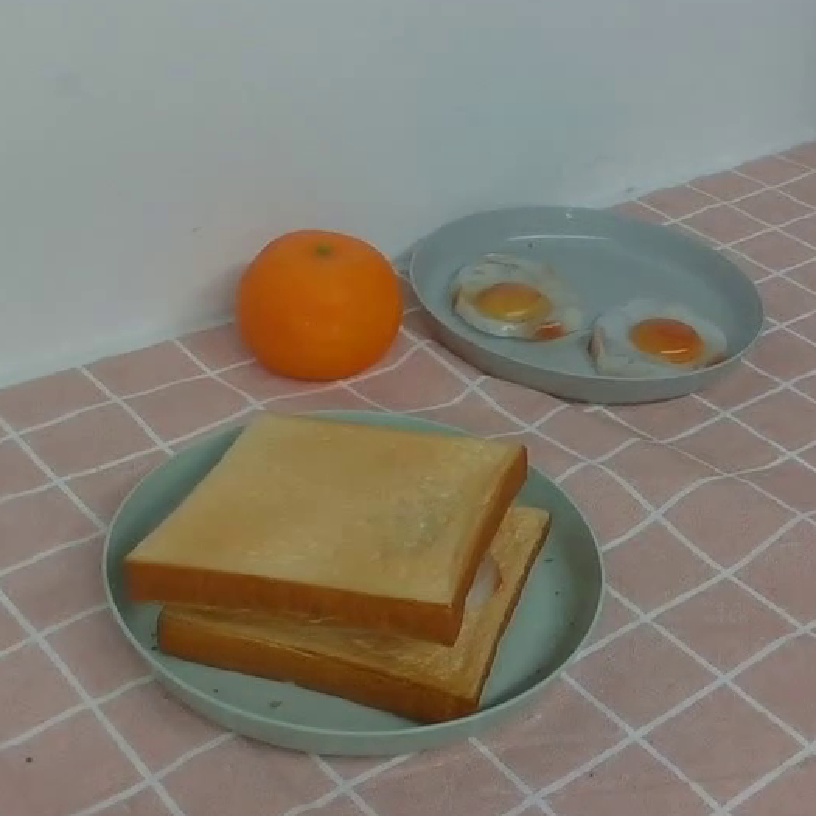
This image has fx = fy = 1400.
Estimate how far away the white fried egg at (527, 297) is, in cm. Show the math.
True size ≈ 6.9 cm
Edge pixels: (450, 290), (576, 303)
Size in pixels = √((576 - 450)² + (303 - 290)²) = 127 px
Depth = focal length · true size / size in pixels = 1400 · 6.9 / 127 = 76.1 cm
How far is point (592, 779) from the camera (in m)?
0.496
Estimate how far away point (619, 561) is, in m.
0.613
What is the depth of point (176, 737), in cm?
49.0
